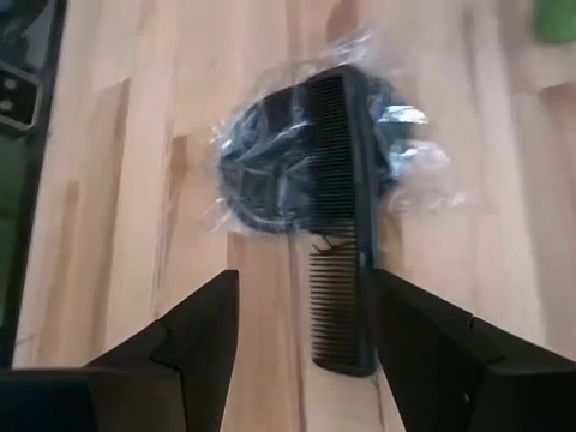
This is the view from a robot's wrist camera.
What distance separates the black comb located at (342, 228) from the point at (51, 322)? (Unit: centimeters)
21.7 centimeters.
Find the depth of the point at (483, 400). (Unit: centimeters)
5.9 centimeters.
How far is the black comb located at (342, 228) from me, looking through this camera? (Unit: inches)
6.4 inches.
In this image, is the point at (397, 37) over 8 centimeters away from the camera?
Yes.
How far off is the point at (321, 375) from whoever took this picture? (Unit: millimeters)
164 millimeters.
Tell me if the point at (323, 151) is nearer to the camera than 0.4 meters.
Yes.
